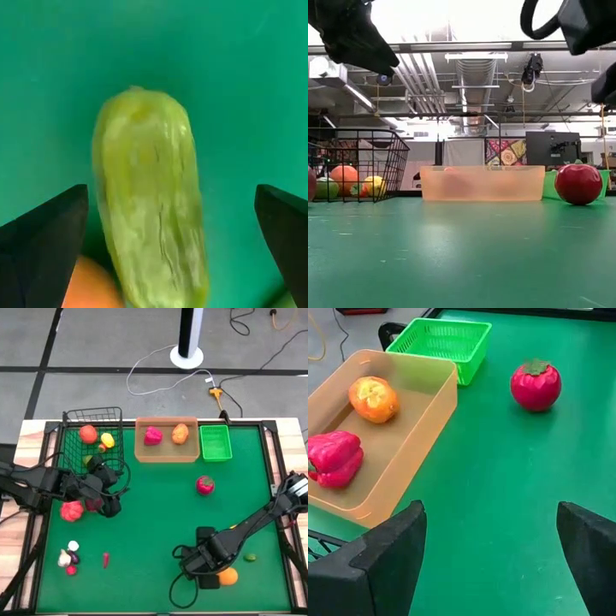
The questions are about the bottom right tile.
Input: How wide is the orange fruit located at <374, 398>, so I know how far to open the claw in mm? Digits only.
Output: 62
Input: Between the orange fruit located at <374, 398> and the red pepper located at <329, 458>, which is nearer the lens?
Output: red pepper
